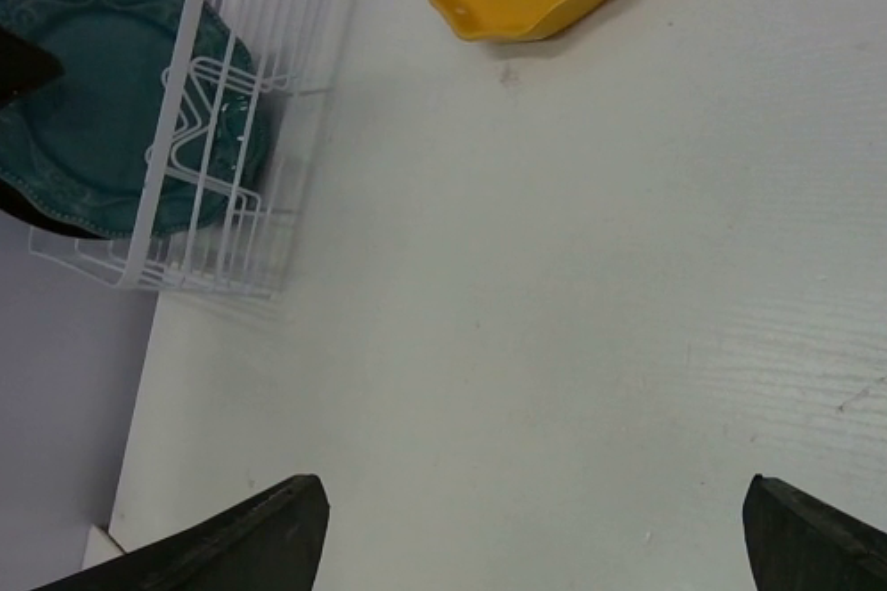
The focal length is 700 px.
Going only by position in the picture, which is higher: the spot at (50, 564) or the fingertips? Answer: the fingertips
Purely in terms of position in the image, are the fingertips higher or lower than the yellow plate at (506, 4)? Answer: lower
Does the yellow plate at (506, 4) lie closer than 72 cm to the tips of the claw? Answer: yes
